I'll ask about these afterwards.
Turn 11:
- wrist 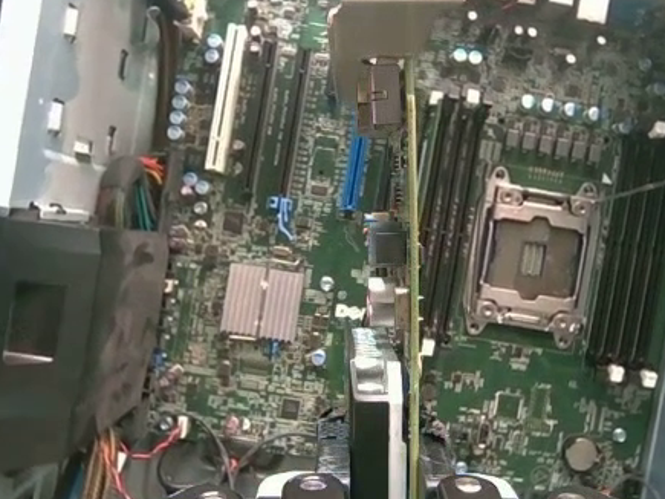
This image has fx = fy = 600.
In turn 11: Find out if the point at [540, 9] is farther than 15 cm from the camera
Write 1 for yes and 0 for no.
1
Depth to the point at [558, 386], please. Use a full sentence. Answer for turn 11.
Along the camera's viewing axis, the point at [558, 386] is 36.7 cm out.
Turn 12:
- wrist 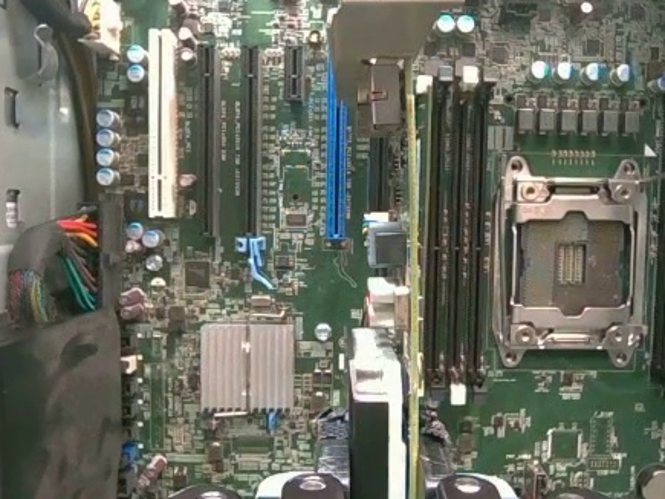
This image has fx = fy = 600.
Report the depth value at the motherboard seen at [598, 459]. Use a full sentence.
The motherboard seen at [598, 459] has a depth from the camera of 29.9 cm.
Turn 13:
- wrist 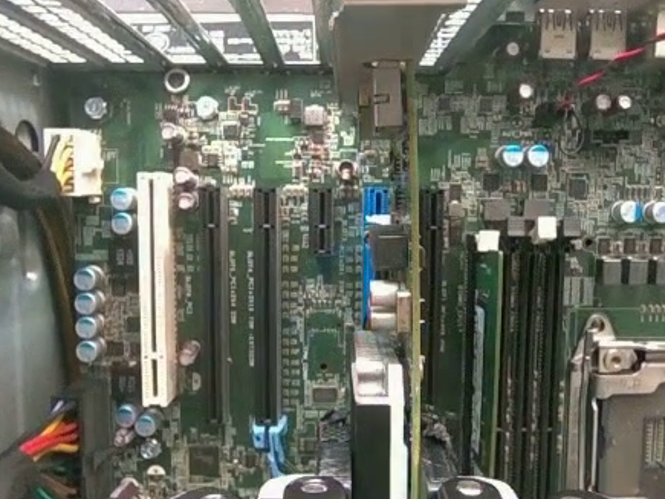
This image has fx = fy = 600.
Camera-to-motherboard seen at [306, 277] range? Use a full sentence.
The distance from the camera to the motherboard seen at [306, 277] is 23.3 cm.
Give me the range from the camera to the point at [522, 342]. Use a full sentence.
From the lens, the point at [522, 342] is about 23.0 cm away.
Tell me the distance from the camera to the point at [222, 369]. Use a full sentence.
The point at [222, 369] sits 23.3 cm from the camera.
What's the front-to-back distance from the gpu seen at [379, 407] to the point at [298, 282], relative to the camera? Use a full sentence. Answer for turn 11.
The distance from the camera to the point at [298, 282] exceeds that to the gpu seen at [379, 407] by 24.1 cm.
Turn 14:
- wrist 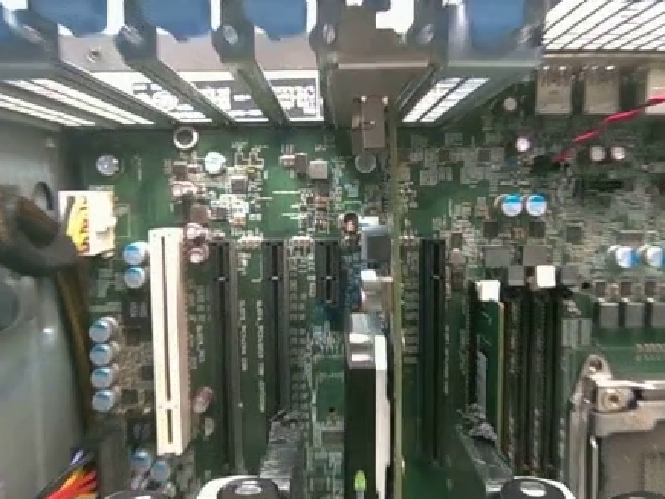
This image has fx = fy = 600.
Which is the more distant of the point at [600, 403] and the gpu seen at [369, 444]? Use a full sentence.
Of the point at [600, 403] and the gpu seen at [369, 444], the one sitting further away is the point at [600, 403].
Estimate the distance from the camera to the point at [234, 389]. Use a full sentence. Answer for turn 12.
The camera sees the point at [234, 389] at a depth of 29.3 cm.
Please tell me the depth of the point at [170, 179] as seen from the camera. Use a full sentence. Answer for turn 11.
The z-distance from the camera to the point at [170, 179] is 34.6 cm.
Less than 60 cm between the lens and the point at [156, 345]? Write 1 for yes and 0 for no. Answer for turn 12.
1
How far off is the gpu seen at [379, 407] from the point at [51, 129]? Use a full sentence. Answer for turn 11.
The estimated distance from the gpu seen at [379, 407] to the point at [51, 129] is 18.9 cm.
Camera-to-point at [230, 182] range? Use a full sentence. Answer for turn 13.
The point at [230, 182] is at a depth of 23.0 cm.
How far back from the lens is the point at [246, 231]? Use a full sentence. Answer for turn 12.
The distance between the lens and the point at [246, 231] is 29.0 cm.
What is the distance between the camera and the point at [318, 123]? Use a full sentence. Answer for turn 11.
The point at [318, 123] lies at roughly 36.4 cm from the camera.
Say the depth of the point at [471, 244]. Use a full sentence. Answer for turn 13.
In camera coordinates, the point at [471, 244] has a depth of 22.6 cm.
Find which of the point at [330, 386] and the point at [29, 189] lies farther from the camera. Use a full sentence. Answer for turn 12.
Comparing the point at [330, 386] with the point at [29, 189], the object at greater depth is the point at [330, 386].
